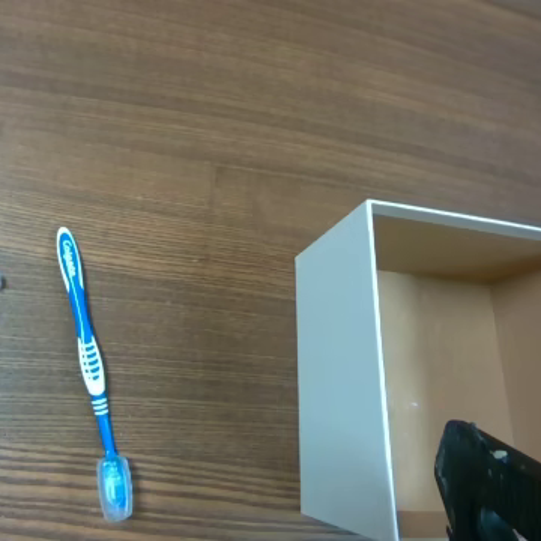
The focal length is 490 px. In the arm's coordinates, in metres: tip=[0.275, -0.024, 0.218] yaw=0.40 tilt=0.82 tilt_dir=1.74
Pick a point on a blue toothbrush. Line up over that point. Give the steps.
Blue toothbrush: pixel (111, 465)
Spot straight below the gripper: (116, 443)
Error right in the image ≈ -0.003 m
Error up in the image ≈ -0.012 m
Image right, in the arm's axes = (cos(yaw), sin(yaw)) = (cos(0.40), sin(0.40)) = (0.921, 0.389)
Image up, in the arm's axes = (-sin(yaw), cos(yaw)) = (-0.389, 0.921)
Move = error right * image right + error up * image up = -0.003 * (0.921, 0.389) + (-0.012) * (-0.389, 0.921) = (0.002, -0.012) m
New position = tip + move = (0.275, -0.024) + (0.002, -0.012) = (0.277, -0.036) m
Distance to move = sqrt(0.002^2 + (-0.012)^2) = 0.012 m
Lined up before the move (within 0.02 m)? 0.012 < 0.02, so yes
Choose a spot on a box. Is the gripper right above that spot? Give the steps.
Box: pixel (463, 325)
Spot straight below the gripper: (116, 443)
Error right in the image ≈ 0.277 m
Error up in the image ≈ 0.093 m
Image right, in the arm's axes = (cos(yaw), sin(yaw)) = (cos(0.40), sin(0.40)) = (0.921, 0.389)
Image up, in the arm's axes = (-sin(yaw), cos(yaw)) = (-0.389, 0.921)
Move = error right * image right + error up * image up = 0.277 * (0.921, 0.389) + 0.093 * (-0.389, 0.921) = (0.219, 0.193) m
New position = tip + move = (0.275, -0.024) + (0.219, 0.193) = (0.494, 0.169) m
Distance to move = sqrt(0.219^2 + 0.193^2) = 0.292 m
Lined up (within 0.02 m)? 0.292 >= 0.02, so no
